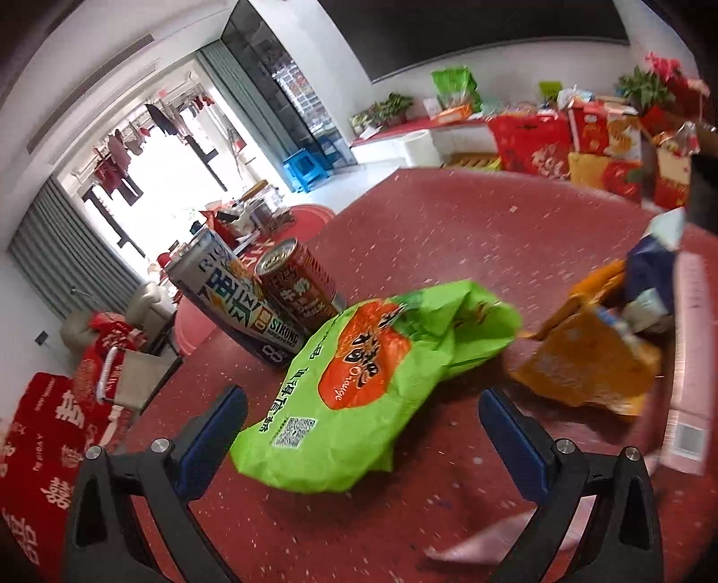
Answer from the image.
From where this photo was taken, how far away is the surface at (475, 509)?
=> I'd say 9.1 centimeters.
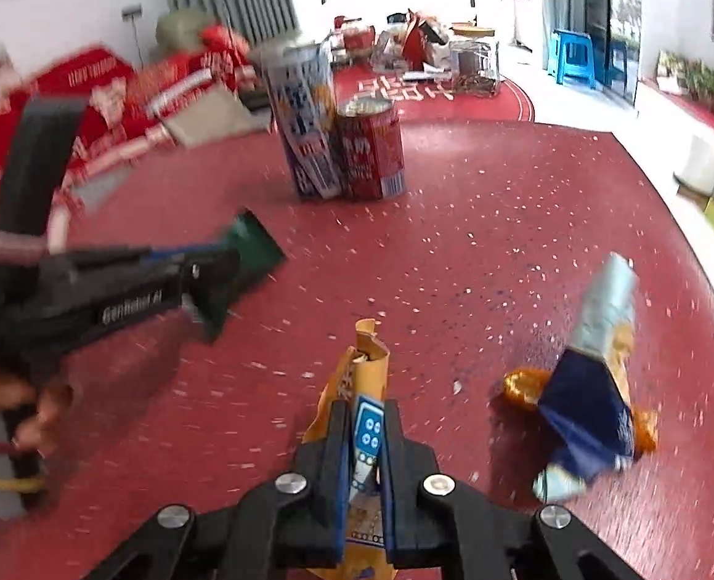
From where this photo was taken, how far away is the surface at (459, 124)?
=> I'd say 44.7 centimeters.
